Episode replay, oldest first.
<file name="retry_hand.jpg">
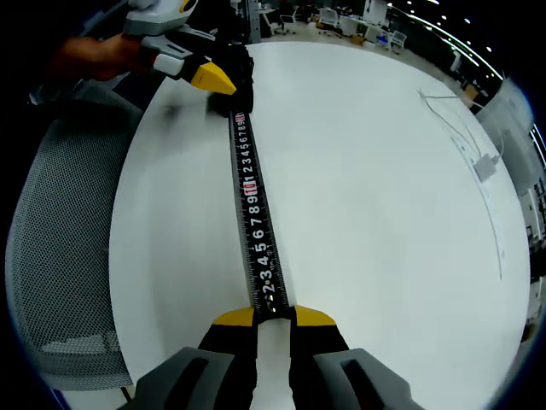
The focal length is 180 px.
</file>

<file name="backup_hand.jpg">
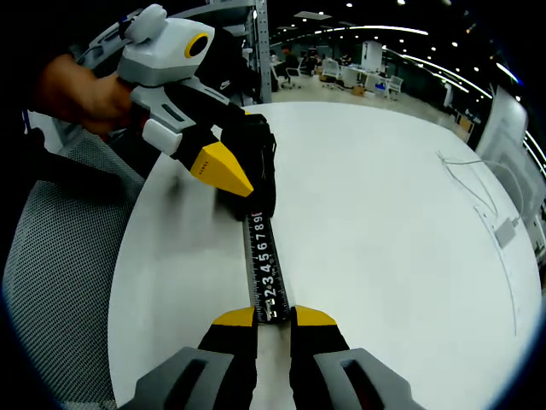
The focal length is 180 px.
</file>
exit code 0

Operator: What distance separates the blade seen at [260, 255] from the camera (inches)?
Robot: 5.5 inches
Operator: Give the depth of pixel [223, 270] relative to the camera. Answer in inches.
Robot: 5.8 inches
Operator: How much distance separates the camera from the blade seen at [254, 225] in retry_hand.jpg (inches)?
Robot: 5.1 inches
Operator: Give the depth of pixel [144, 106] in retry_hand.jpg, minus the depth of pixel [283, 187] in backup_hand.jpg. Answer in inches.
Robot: 1.3 inches
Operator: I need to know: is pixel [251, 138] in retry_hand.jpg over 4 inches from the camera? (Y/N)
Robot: Y
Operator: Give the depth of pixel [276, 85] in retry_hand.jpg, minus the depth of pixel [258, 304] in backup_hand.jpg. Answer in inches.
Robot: 4.3 inches
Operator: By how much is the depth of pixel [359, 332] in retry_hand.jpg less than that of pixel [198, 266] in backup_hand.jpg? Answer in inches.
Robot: 1.4 inches
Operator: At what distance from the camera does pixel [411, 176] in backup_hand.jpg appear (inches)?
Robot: 8.8 inches
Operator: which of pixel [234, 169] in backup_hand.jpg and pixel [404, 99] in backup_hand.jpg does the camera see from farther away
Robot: Pixel [404, 99] in backup_hand.jpg
